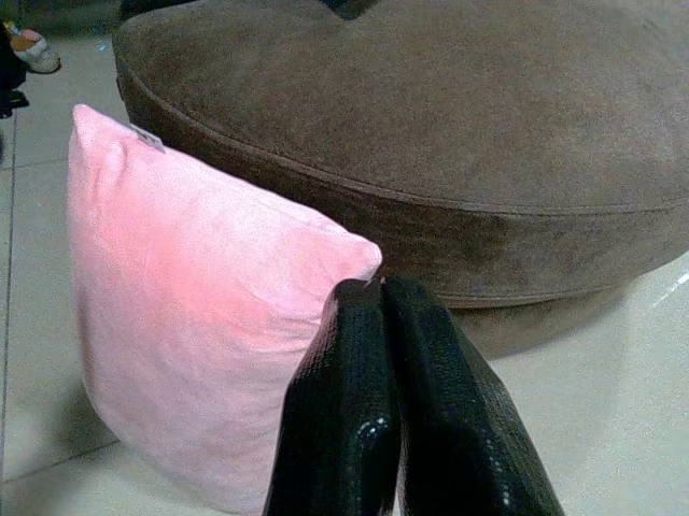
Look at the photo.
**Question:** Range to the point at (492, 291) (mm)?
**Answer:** 390

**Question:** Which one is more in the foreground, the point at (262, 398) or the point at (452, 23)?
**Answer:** point at (262, 398)

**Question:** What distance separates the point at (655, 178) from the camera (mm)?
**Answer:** 326

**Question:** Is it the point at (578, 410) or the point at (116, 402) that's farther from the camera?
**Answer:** point at (578, 410)

